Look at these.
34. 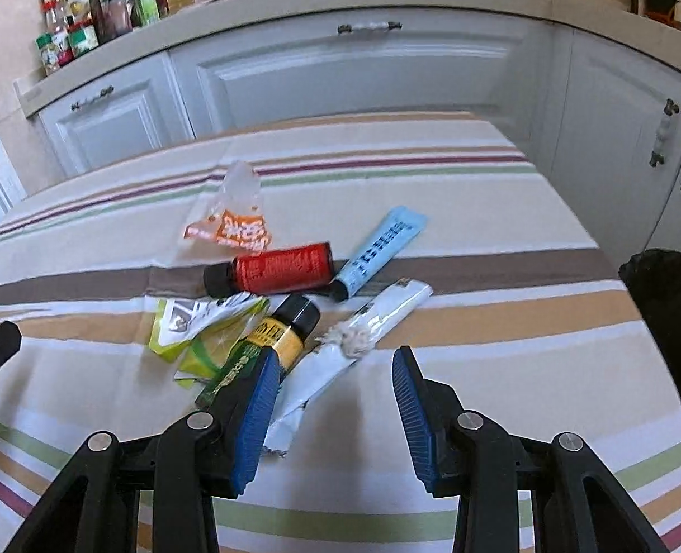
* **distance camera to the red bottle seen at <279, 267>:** 17 centimeters
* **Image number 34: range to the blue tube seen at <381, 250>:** 19 centimeters
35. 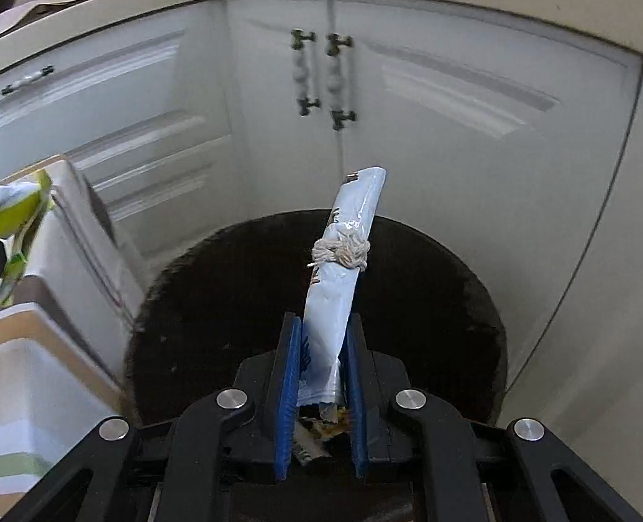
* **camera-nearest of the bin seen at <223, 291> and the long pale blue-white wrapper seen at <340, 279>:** the long pale blue-white wrapper
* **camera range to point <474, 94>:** 27 centimeters
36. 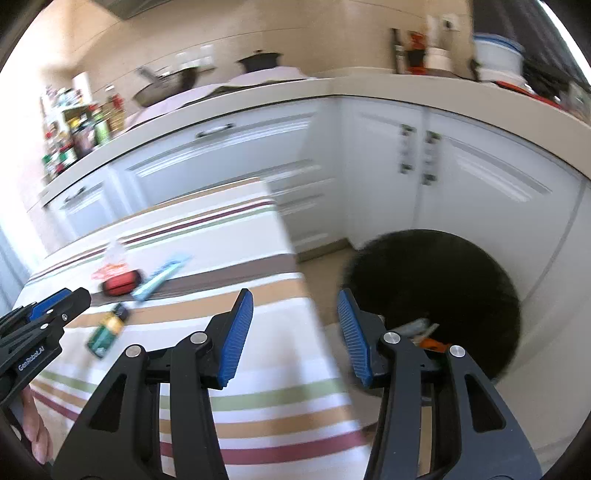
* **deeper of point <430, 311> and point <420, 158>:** point <420, 158>
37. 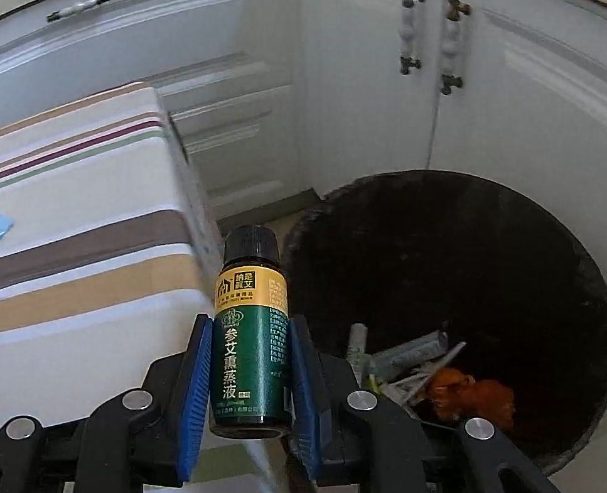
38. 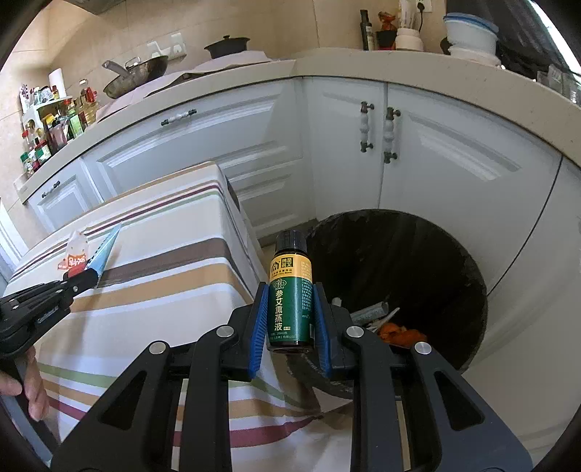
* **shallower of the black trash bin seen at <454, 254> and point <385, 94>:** the black trash bin seen at <454, 254>
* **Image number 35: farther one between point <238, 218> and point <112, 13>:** point <238, 218>
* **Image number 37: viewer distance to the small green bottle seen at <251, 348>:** 10 centimeters
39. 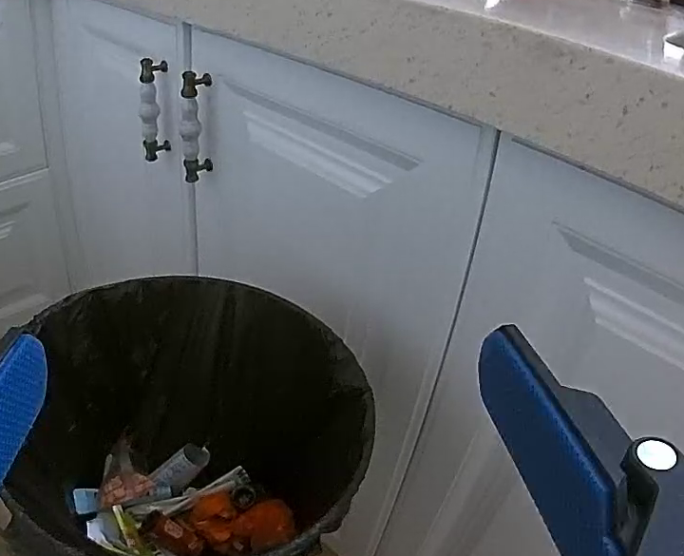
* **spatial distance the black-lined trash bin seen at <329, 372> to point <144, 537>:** 21 centimeters
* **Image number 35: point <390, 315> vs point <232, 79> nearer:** point <390, 315>
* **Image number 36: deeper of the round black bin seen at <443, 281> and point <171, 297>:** the round black bin seen at <443, 281>
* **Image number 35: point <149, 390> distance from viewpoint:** 26 centimeters
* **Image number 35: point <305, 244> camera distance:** 36 centimeters
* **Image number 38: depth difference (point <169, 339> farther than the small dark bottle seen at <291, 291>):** 3 centimeters
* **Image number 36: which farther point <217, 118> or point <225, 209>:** point <217, 118>
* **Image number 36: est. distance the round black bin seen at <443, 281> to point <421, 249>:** 8 centimeters
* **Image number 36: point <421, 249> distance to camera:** 34 centimeters
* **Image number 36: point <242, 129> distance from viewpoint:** 65 centimeters
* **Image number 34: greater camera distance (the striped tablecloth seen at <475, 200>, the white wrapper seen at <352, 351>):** the striped tablecloth
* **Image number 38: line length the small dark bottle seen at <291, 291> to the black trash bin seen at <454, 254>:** 28 centimeters
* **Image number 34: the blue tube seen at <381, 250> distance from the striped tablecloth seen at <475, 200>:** 10 centimeters
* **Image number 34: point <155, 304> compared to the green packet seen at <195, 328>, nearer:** the green packet seen at <195, 328>
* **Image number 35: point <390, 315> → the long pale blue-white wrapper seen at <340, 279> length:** 24 centimeters
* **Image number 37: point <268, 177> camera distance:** 95 centimeters
